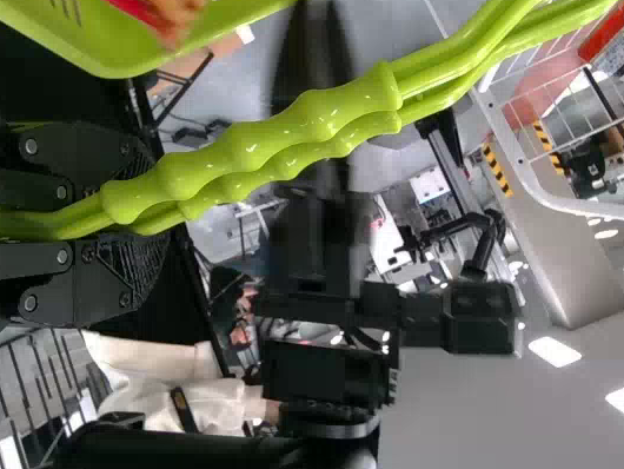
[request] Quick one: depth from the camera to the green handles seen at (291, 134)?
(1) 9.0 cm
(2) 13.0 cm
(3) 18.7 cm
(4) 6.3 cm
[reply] (2)
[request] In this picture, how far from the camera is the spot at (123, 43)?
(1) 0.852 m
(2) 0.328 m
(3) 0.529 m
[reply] (2)
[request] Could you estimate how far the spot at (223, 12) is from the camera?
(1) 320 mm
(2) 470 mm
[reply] (1)
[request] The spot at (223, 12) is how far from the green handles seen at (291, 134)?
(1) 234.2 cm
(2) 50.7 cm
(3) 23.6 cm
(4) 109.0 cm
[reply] (3)
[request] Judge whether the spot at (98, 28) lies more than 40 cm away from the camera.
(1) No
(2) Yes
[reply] (1)
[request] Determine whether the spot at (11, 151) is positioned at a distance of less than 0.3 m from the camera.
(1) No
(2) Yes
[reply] (2)
